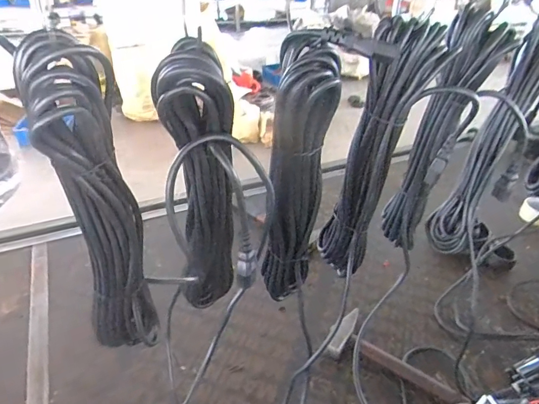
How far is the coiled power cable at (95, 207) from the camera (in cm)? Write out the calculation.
Edge pixels: (53, 31), (117, 346)
Physical size ≈ 31.0 cm
Apparent size = √((117 - 53)² + (346 - 31)²) = 321 px
Focal length ≈ 400 px
Distance from the camera = focal length × physical size / apparent size = 400 × 31.0 / 321 = 38.6 cm
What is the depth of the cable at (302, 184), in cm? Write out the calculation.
Edge pixels: (315, 37), (286, 297)
Physical size ≈ 29.7 cm
Apparent size = √((315 - 286)² + (297 - 37)²) = 262 px
Distance from the camera = focal length × physical size / apparent size = 400 × 29.7 / 262 = 45.3 cm
